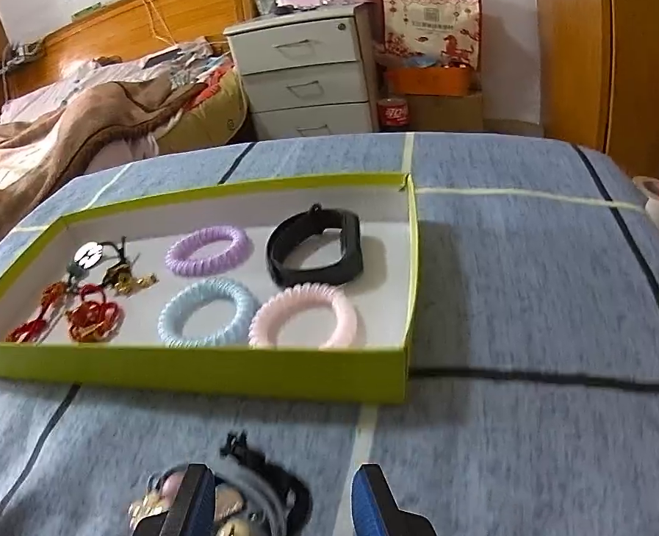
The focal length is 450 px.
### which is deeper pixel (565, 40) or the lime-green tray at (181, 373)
pixel (565, 40)

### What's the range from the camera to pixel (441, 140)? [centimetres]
39.0

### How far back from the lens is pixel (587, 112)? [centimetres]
94.8

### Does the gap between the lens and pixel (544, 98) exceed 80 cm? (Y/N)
Y

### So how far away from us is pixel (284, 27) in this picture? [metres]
1.203

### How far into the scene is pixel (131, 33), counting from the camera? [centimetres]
164.9

